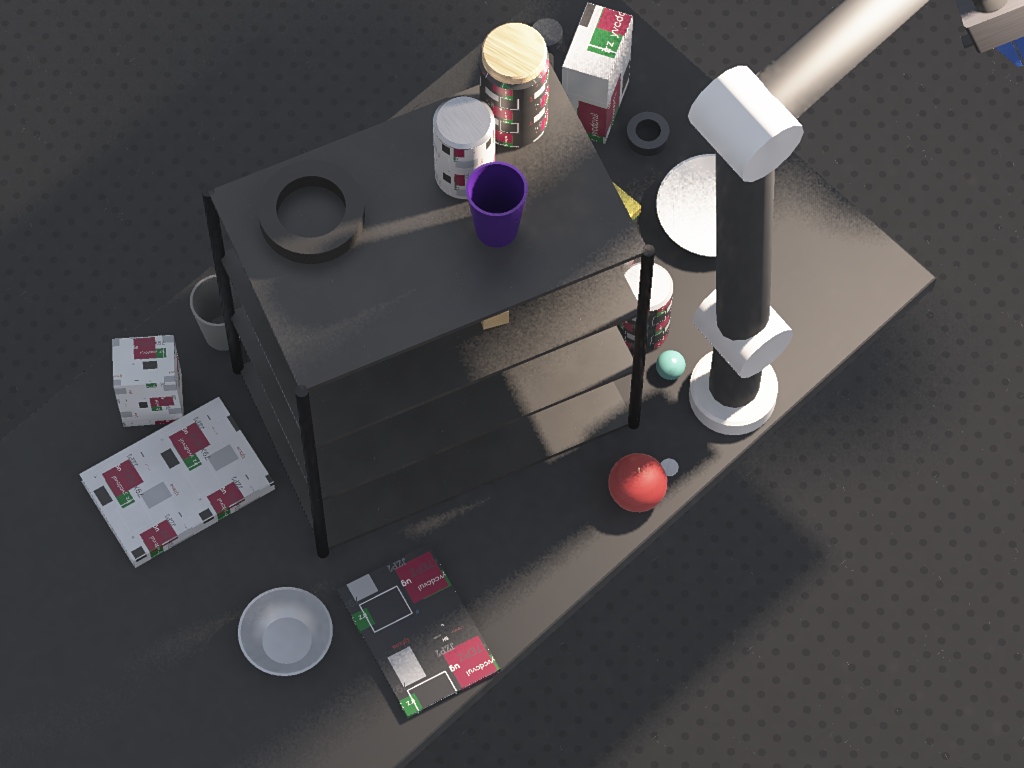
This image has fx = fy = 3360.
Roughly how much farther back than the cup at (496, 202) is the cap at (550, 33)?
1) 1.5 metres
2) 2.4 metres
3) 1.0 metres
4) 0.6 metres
4
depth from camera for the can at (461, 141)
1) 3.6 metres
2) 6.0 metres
1
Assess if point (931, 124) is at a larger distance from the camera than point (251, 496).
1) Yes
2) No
1
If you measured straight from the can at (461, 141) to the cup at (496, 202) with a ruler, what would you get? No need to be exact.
0.1 metres
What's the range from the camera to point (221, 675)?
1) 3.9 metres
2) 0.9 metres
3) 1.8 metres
1
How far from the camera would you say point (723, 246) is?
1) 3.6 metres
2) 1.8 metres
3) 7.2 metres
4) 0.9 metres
1
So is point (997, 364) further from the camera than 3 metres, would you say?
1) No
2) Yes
2
